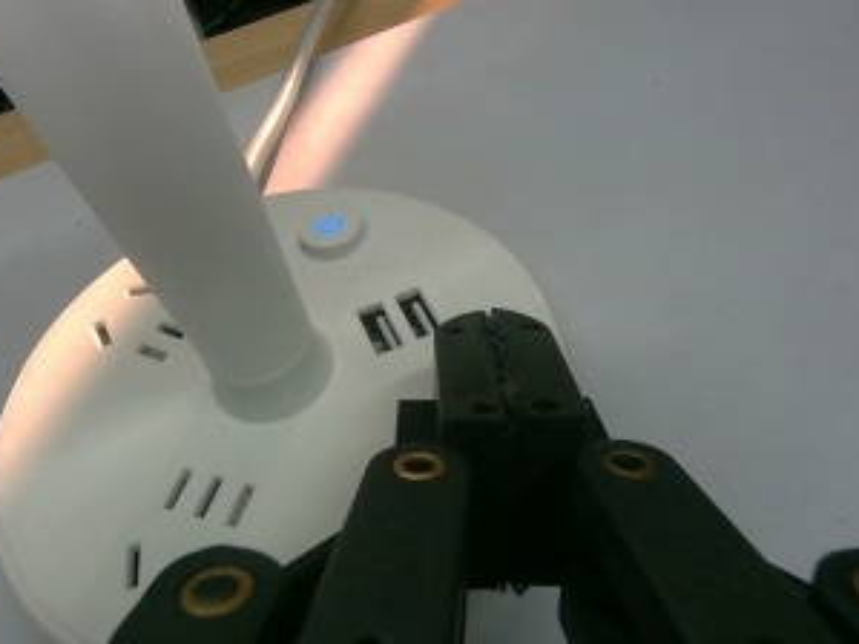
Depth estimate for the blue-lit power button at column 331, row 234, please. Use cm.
14.5 cm
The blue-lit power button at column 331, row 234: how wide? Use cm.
1.5 cm
